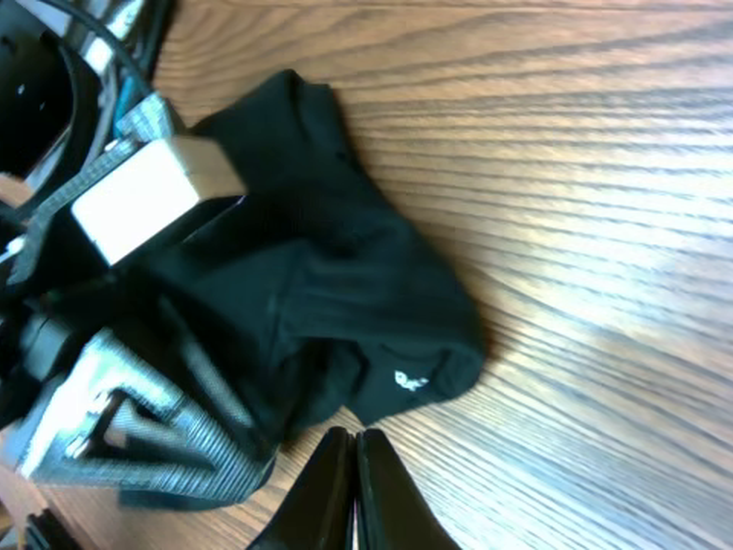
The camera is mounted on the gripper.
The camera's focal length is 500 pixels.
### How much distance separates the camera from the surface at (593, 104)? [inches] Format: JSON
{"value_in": 9}

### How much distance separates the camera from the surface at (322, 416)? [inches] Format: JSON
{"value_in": 11}

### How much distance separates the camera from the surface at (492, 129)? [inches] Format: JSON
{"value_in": 9}

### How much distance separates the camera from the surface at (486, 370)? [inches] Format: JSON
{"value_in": 9}

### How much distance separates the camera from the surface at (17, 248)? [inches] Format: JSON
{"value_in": 7}

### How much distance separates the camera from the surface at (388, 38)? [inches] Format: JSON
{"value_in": 11}

